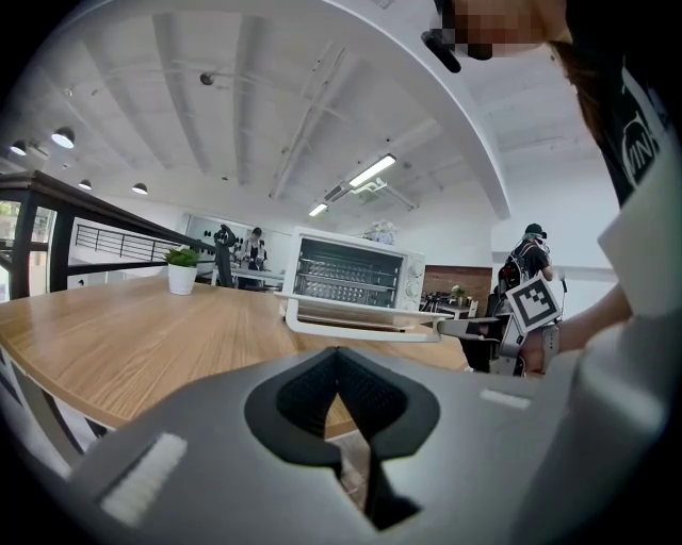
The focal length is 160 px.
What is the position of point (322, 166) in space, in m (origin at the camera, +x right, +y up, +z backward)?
(-0.362, 2.634, -3.659)

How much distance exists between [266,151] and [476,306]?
5.572 metres

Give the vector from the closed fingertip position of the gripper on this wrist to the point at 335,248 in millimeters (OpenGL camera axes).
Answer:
(-13, 118, -367)

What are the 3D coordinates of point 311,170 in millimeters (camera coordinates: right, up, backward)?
(-673, 2690, -3917)

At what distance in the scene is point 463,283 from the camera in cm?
243.5

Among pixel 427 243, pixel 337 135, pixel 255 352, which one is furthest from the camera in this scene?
pixel 427 243

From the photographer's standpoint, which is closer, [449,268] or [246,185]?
[449,268]

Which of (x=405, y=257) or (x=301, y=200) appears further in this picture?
(x=301, y=200)

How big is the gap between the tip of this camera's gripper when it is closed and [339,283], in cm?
37.4

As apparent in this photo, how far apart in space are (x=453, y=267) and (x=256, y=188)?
6.519m

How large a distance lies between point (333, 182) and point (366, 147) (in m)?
1.680

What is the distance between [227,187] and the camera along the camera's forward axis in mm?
4813

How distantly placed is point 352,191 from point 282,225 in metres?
3.257

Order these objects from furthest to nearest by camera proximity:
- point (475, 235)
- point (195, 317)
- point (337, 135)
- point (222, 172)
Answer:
point (222, 172) → point (337, 135) → point (475, 235) → point (195, 317)

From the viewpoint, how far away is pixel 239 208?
5059 millimetres

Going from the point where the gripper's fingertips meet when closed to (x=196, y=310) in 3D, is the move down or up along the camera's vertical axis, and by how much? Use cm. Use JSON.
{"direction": "down", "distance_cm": 5.9}

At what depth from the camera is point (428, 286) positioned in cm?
307.0

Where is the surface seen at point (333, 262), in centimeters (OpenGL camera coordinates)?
(-1.1, 2.4, -48.4)

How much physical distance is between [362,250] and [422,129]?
282.0cm

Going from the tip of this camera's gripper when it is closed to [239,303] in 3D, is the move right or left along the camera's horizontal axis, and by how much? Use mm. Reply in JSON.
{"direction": "left", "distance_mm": 369}

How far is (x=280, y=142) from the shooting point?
302.3cm

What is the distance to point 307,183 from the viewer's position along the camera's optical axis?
4.593 meters

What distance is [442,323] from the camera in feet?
0.803

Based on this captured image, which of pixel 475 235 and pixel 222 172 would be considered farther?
pixel 222 172

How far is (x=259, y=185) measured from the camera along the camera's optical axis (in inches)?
206.85

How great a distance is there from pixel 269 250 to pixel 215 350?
5753 millimetres

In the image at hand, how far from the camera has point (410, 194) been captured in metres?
3.606
